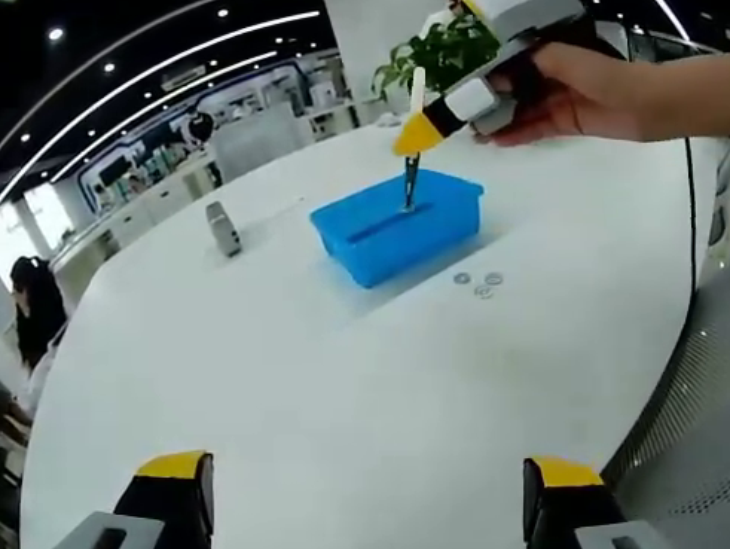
What's the depth of the surface at 394,273 in this frame? Report lengths in centimeters. Round it.
31 centimetres
If I'm looking through this camera, how far away is the surface at 565,384? Report lengths in centimeters. Round it.
17 centimetres
Pick the nearer of the surface at 495,153 and the surface at 440,517.
The surface at 440,517
Verify: the surface at 535,146 has smaller depth from the camera than the surface at 443,348. Reply YES or NO.
NO
I'm wondering how far the surface at 440,517 is from the surface at 495,153. Report lengths in centimeters. Round it.
61 centimetres
What's the distance from my viewpoint to the surface at 296,533? Report lengths in centimeters. Round it.
14 centimetres
